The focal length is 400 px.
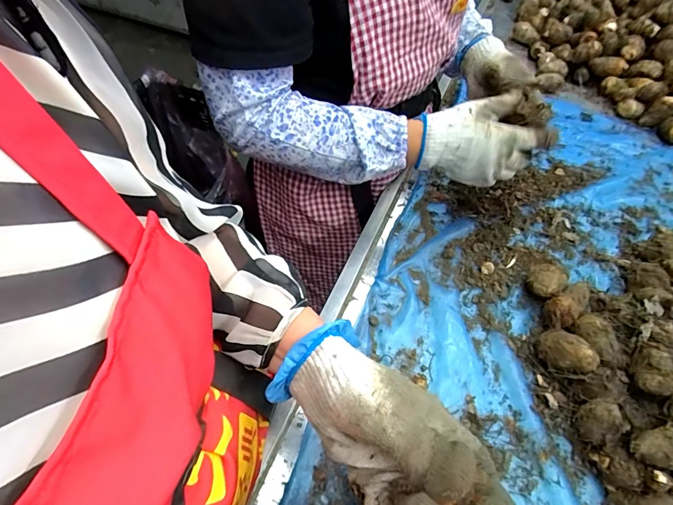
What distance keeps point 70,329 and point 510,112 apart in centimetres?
48.4

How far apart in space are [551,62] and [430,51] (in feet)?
1.686

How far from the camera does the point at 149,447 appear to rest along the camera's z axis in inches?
7.43

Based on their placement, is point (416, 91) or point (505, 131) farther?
point (416, 91)

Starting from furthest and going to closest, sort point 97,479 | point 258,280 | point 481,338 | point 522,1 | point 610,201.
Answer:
point 522,1, point 610,201, point 481,338, point 258,280, point 97,479

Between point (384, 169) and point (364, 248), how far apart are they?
11.6cm

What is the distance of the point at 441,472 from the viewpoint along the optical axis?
213mm

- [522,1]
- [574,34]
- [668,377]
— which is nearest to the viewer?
[668,377]

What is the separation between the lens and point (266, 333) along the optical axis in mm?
299

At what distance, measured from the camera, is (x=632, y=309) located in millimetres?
474

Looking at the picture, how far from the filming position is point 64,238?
176mm

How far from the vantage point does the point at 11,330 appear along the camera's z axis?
0.153 metres

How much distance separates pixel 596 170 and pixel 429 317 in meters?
0.431

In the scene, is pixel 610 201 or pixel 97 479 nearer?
pixel 97 479

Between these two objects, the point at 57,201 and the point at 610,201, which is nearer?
the point at 57,201

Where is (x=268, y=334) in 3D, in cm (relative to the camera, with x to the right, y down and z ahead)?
(-5.0, 6.1, 29.9)

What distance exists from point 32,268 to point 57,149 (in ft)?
0.176

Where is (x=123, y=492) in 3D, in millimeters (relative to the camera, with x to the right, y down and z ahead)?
(-92, 103, 174)

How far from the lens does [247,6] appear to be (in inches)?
14.81

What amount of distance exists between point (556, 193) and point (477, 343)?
0.996 ft

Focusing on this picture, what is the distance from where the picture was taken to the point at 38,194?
16.9 cm

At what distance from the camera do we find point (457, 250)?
1.857 feet

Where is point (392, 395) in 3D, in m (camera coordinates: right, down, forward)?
(0.036, 0.092, 0.260)
